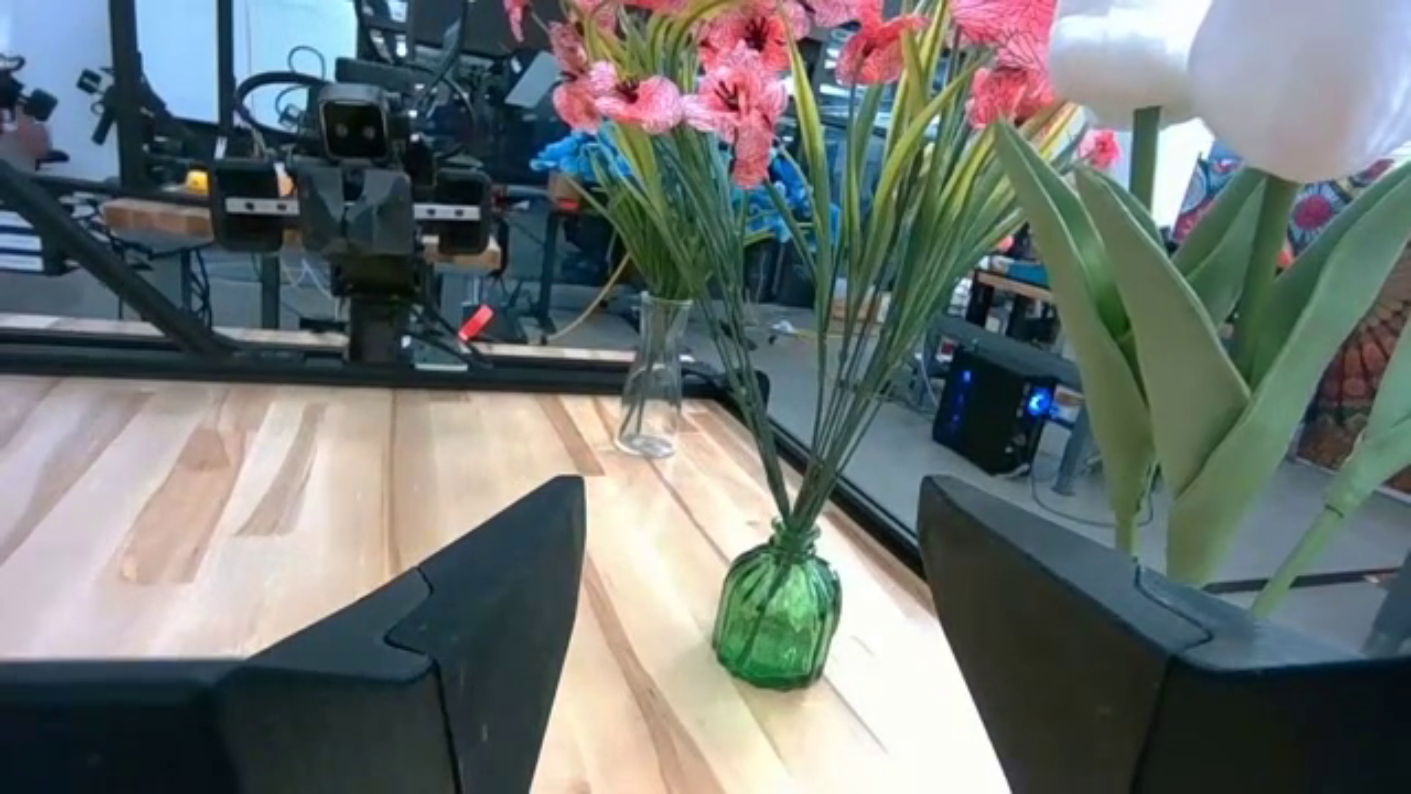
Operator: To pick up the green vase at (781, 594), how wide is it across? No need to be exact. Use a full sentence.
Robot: The real width of the green vase at (781, 594) is roughly 6 cm.
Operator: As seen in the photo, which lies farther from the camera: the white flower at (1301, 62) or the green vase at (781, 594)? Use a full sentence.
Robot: Of the white flower at (1301, 62) and the green vase at (781, 594), the camera is farther from the green vase.
